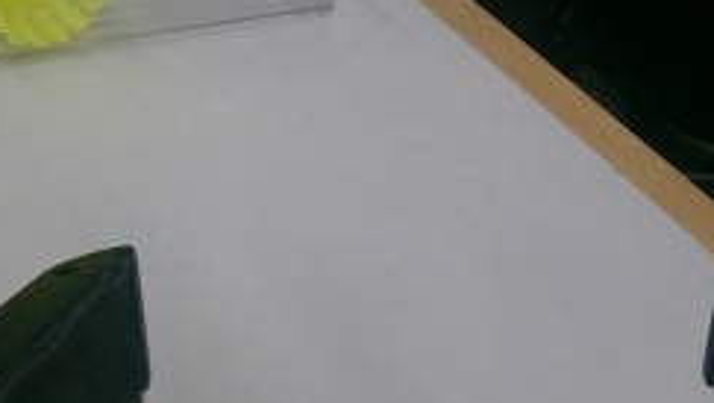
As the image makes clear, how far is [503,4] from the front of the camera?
1664 millimetres

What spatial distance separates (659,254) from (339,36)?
0.225m

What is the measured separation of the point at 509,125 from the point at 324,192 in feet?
0.490

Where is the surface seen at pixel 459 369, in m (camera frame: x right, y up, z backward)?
(0.041, -0.067, -0.251)

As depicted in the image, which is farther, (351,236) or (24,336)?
(351,236)

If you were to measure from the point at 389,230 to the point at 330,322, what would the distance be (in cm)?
6.2

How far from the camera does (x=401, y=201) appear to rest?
12.15 inches

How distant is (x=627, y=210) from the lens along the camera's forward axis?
36.8 cm

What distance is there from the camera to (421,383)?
0.240 m

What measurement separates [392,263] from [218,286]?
0.254 feet

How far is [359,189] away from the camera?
0.305 m

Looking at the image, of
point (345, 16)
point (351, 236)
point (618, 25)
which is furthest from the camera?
point (618, 25)

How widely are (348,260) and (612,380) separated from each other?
0.416 ft

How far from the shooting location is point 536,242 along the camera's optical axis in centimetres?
32.0

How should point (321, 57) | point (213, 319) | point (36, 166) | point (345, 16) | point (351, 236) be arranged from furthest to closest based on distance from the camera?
point (345, 16), point (321, 57), point (351, 236), point (36, 166), point (213, 319)

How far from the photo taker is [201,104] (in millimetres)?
309

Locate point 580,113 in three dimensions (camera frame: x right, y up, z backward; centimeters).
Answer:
(16.1, 6.3, -46.0)

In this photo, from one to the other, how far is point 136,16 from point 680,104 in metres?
1.681

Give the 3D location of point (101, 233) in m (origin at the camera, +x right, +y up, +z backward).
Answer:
(-0.095, -0.012, -0.239)

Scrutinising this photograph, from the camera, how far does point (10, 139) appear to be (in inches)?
10.10

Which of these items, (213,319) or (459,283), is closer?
(213,319)

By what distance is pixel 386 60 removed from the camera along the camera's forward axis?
1.295 ft

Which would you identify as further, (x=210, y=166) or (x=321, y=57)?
(x=321, y=57)
